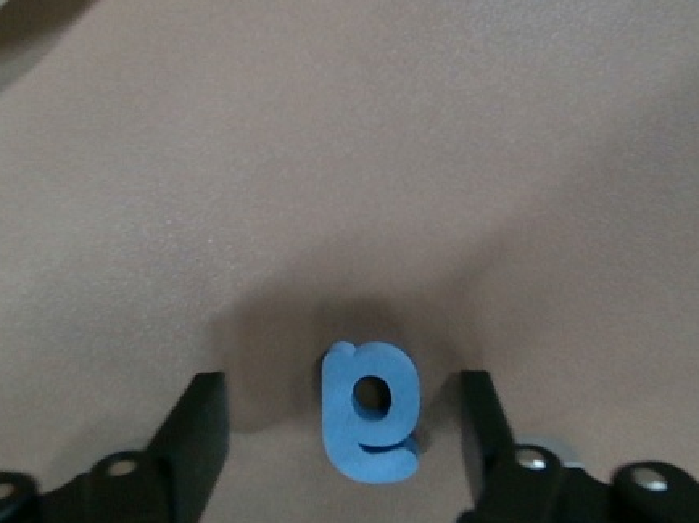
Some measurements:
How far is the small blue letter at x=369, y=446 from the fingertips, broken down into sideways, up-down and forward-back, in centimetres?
right: 0.8, down: 0.6 and back: 1.3
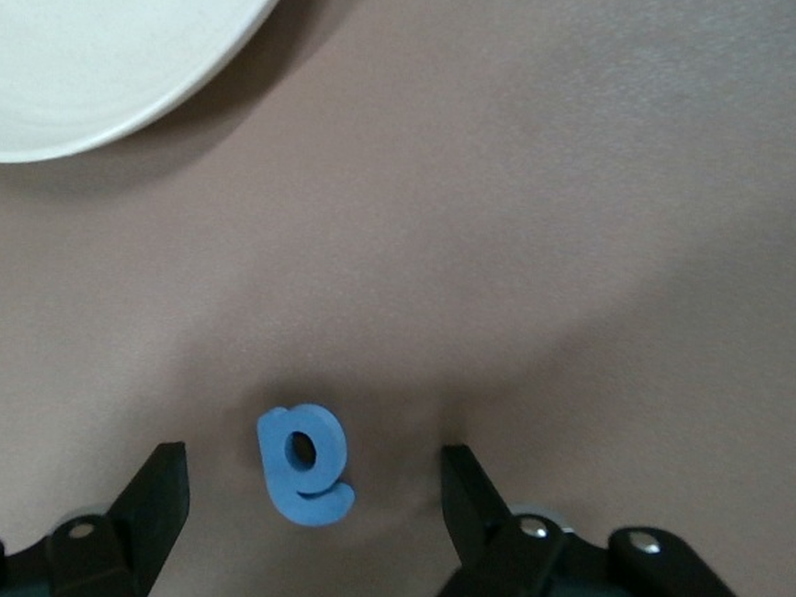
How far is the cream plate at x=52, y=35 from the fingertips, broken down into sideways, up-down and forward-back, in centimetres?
left: 8.6, up: 13.1 and forward: 2.7
